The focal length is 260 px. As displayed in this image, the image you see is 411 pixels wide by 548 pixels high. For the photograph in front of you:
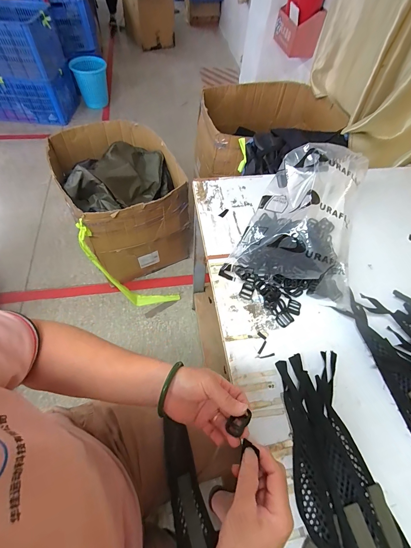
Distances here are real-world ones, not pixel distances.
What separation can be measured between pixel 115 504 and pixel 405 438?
443 mm

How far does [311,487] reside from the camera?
0.376 meters

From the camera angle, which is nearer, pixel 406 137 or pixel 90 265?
pixel 406 137

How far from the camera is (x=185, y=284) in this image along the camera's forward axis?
1382 mm

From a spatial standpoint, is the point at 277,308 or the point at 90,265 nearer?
the point at 277,308

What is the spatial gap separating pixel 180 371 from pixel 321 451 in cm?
24.7

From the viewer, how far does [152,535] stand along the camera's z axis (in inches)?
17.66

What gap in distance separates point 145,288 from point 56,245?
59.8 cm

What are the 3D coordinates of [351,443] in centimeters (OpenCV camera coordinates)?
(22.1, 25.7, 39.8)

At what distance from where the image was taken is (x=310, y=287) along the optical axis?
0.543m

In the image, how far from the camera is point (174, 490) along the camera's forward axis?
42.2 cm

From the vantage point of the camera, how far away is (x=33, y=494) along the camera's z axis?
0.207 metres

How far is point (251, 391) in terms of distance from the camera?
447mm

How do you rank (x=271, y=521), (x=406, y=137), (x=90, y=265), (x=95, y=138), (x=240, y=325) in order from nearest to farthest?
(x=271, y=521) < (x=240, y=325) < (x=406, y=137) < (x=95, y=138) < (x=90, y=265)

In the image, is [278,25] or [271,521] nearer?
[271,521]

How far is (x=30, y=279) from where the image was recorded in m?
1.379

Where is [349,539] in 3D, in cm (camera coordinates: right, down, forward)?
(18.9, 34.8, 34.3)

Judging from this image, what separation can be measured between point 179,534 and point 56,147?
54.04 inches

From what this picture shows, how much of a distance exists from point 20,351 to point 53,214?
1.580m

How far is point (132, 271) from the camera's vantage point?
129.3 cm

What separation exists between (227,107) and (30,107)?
1422mm

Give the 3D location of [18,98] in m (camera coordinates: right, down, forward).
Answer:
(-1.269, -1.197, 1.784)

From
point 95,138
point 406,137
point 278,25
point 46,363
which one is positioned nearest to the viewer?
point 46,363
